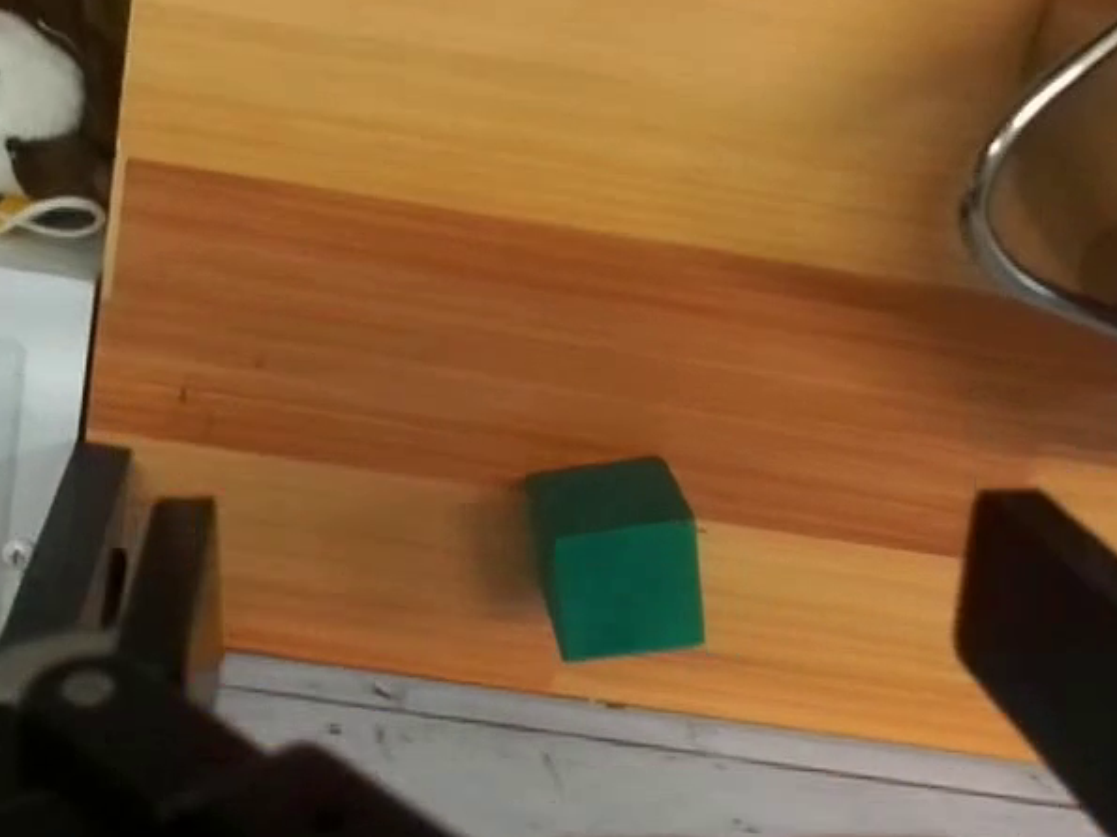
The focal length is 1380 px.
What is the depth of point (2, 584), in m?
0.315
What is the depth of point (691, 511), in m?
0.281
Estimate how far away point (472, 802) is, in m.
0.289
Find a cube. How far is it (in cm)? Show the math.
Location: (620, 577)
Opposite edges: (603, 465), (629, 656)
Size in pixels = √((629 - 603)² + (656 - 465)²) = 193 px
Physical size ≈ 4.0 cm
Depth = focal length × physical size / size in pixels = 1380 × 4.0 / 193 = 28.6 cm
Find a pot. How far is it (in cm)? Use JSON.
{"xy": [1110, 4], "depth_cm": 23.2}
